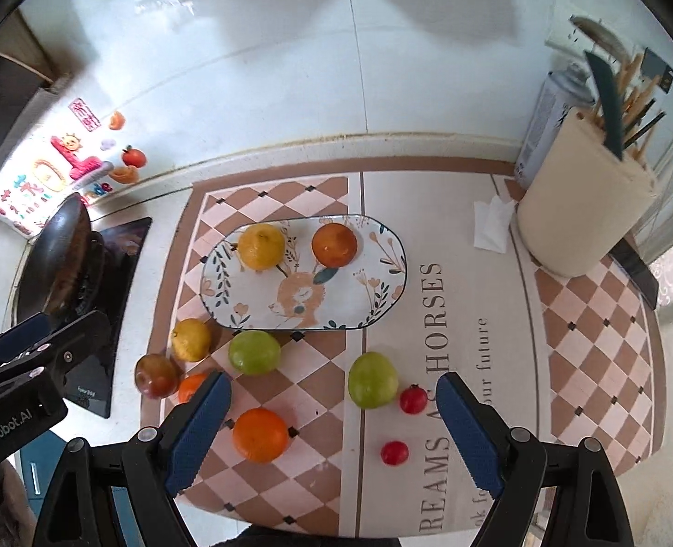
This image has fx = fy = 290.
Say the depth of pixel (404, 376). Answer in cm. No need to be exact. Spell it out.
thirty-one centimetres

Estimate how far from the lens pixel (313, 451) is. Answer in cm. No need to be exact. Spell it out.
twenty-eight centimetres

So how far away from us is pixel (460, 232) in this picture? Answer in cm. No need to be exact. Spell it out.
thirty-eight centimetres

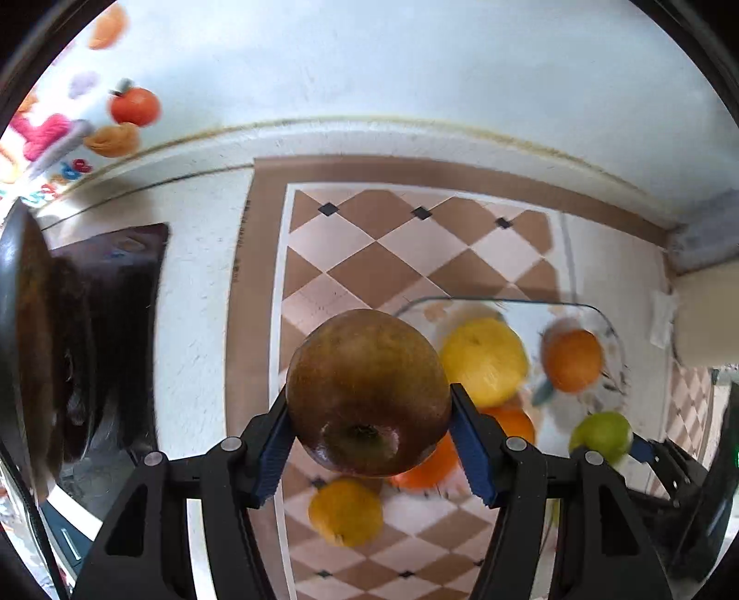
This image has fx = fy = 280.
Say the depth of pixel (402, 88). Answer in cm. No need to be exact. Spell it out.
seventeen centimetres

Estimate how far from the lens pixel (354, 110) is. Answer in cm. No need to be exact. Spell it out.
twenty centimetres

So how far away from us is pixel (237, 348) in this picture? Answer in cm. No need to be exact. Spell it out.
twenty-two centimetres

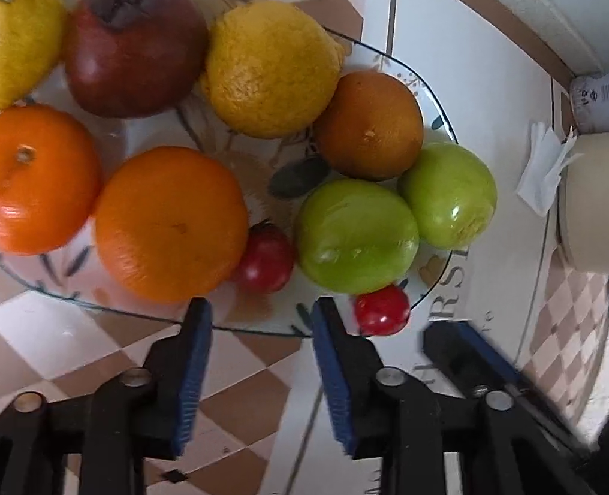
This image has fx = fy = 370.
Say the depth of pixel (329, 460). Answer in cm. No need to be exact. Spell it out.
twenty-four centimetres

Estimate how far from the lens pixel (240, 446) is. Answer in cm. No need to be exact. Spell it out.
twenty-one centimetres

So how far away from us is pixel (158, 295) in this picture? Answer in cm. No need to be exact. Spell it out.
thirteen centimetres

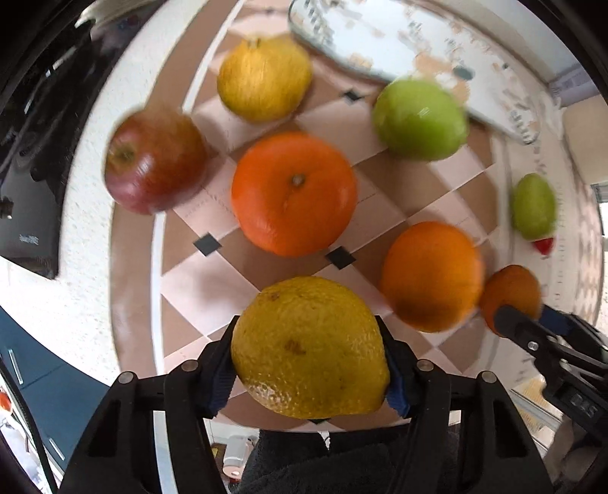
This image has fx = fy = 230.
Say the depth of pixel (370, 352). Answer in cm. No need to be exact. Spell it out.
eight centimetres

Estimate how far from the lens pixel (195, 205) is. Answer in cm. No need to be exact. Spell it out.
fourteen centimetres

So how far away from us is pixel (406, 103) in this picture? Answer in cm. No need to be exact. Spell it out.
nine centimetres

